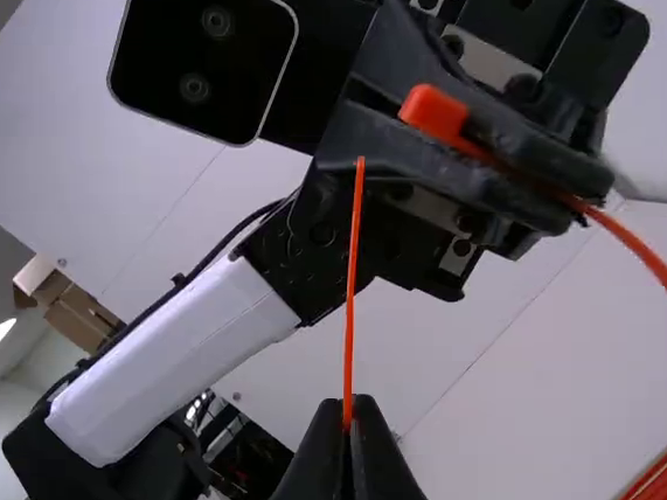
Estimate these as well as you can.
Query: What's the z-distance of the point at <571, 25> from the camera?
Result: 11.7 cm
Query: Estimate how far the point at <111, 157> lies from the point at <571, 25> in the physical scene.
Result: 81.5 cm
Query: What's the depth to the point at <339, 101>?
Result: 12.7 cm
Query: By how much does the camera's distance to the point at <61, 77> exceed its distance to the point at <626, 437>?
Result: 27.2 cm
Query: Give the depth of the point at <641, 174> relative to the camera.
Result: 75.0 cm
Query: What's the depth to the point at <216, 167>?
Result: 79.8 cm
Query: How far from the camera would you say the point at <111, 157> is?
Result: 79.5 cm
